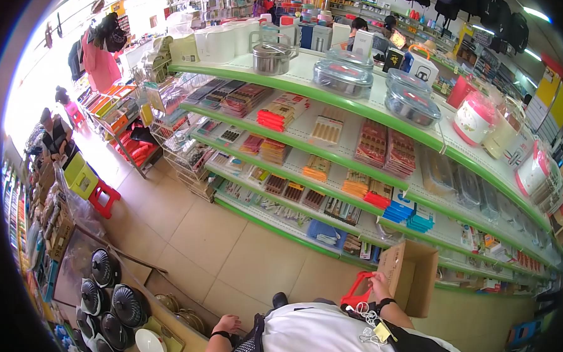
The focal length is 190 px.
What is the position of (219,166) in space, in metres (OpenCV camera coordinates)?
(-0.457, -0.067, 1.380)

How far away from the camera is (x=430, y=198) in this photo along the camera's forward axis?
64.4cm

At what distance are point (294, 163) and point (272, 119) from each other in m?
0.306

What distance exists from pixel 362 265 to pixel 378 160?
113.8 centimetres

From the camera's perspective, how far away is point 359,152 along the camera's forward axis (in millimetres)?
660

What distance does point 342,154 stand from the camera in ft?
2.346

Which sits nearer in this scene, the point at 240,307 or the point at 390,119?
the point at 390,119

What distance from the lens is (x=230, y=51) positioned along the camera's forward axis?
664 millimetres

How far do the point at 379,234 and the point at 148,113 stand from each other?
1644 mm

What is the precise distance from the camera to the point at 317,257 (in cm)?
145.6

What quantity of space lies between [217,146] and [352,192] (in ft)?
2.592

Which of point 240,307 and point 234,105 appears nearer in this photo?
point 234,105

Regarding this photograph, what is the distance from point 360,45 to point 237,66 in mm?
533

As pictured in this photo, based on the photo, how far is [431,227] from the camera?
782 millimetres

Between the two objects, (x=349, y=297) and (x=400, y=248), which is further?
(x=349, y=297)

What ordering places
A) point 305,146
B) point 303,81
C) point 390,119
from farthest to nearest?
point 305,146
point 303,81
point 390,119

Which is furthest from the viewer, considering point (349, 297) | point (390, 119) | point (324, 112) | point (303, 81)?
point (349, 297)

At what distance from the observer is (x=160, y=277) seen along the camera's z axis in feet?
3.890

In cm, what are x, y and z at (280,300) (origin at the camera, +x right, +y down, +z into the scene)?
(-2.8, 100.1, 131.9)

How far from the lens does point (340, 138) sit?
756mm

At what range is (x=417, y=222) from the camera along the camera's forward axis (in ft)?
2.601

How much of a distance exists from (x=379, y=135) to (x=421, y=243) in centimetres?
92.5

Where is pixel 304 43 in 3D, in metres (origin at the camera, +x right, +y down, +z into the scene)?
(0.097, -0.644, 0.772)
